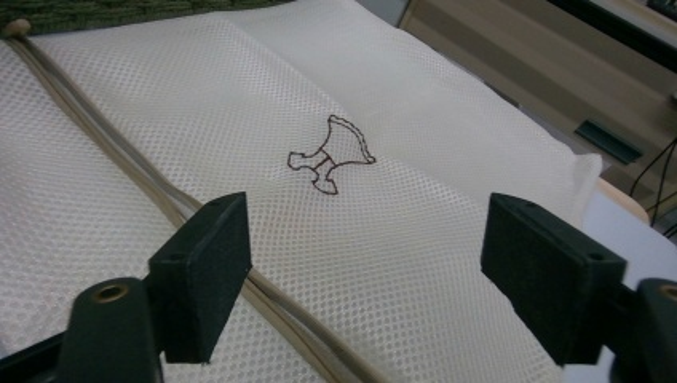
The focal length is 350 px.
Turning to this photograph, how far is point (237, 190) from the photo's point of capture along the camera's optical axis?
208 millimetres

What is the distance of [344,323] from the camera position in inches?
6.79

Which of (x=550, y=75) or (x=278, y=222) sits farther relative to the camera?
(x=550, y=75)

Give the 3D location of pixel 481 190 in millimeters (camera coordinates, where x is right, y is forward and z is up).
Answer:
(123, 296, 0)

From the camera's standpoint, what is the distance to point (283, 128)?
0.260m

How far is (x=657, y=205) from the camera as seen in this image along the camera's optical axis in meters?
1.256

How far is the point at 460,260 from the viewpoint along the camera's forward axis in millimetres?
226

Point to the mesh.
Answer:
(399, 240)

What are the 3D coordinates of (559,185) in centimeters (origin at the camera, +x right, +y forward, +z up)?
(22.0, 34.2, 0.5)

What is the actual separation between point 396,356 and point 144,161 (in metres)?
0.171

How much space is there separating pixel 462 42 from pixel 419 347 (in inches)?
56.99

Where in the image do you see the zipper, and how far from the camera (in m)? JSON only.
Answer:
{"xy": [152, 181], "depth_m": 0.190}

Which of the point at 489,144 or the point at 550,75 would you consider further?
the point at 550,75

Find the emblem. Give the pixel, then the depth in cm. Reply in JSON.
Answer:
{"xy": [331, 152], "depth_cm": 25.5}

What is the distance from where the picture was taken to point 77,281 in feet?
0.463

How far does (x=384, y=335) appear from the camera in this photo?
0.174m

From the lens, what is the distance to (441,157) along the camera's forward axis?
310mm

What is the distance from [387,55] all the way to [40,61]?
1.040ft

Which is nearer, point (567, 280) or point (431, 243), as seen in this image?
point (567, 280)

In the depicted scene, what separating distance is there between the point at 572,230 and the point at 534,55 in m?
1.454
